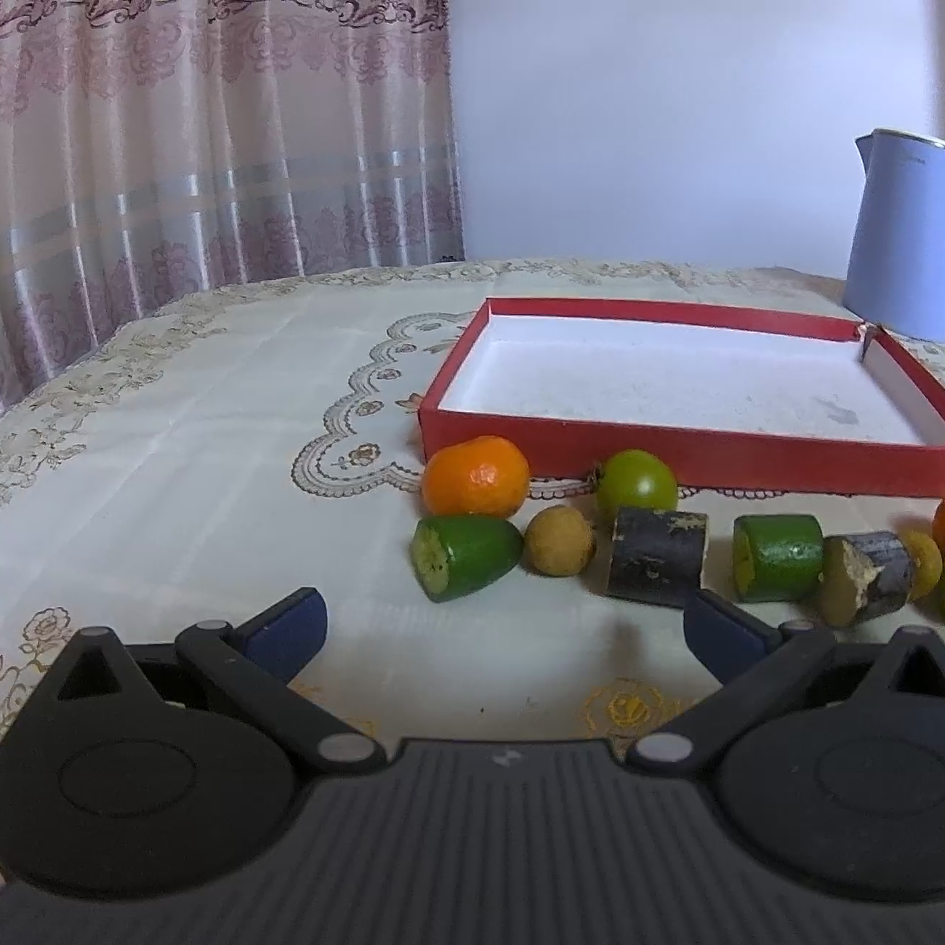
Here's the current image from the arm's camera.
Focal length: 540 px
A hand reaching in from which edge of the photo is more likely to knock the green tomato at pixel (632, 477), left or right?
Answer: right
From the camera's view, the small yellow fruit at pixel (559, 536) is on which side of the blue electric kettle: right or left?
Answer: left
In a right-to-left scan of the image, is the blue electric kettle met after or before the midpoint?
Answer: before
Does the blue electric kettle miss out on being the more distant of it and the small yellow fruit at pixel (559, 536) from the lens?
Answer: no
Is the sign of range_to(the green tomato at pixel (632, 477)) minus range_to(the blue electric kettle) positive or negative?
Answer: negative
